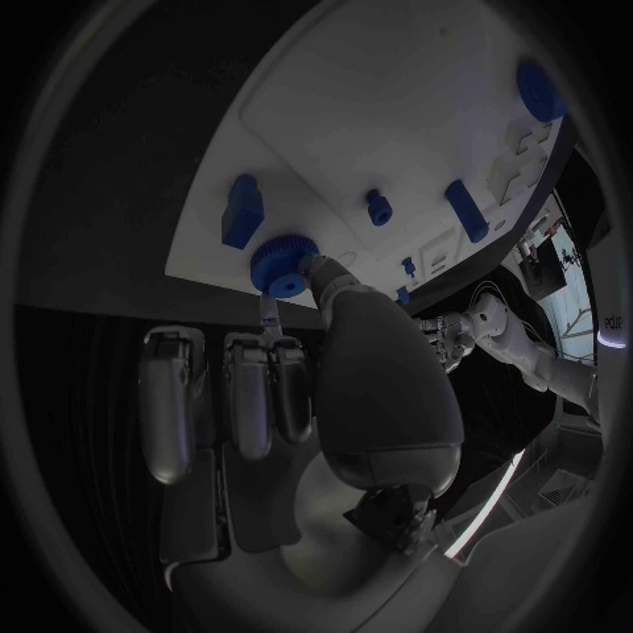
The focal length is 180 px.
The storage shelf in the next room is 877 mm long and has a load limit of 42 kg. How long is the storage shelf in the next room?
877 mm
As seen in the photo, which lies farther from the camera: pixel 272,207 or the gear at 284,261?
the gear at 284,261
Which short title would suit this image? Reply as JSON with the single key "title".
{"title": "Robot hand gripping a blue gear"}
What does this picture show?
A robotic hand, seen through a fisheye wrist camera, holds a blue gear near a pale board with other blue parts, while another robotic hand is visible to the right.
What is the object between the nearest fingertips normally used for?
Transmitting rotation between machine parts
